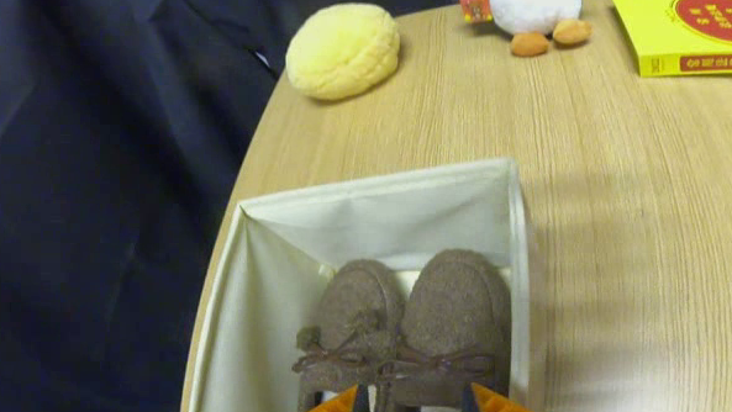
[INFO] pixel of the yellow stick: can't see any yellow stick
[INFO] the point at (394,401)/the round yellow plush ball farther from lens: the round yellow plush ball
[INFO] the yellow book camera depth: 301 millimeters
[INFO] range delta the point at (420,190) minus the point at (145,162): -603 millimeters
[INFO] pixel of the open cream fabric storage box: (259,312)
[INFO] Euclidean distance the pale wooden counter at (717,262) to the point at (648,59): 267 millimeters
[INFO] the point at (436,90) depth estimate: 510 millimeters
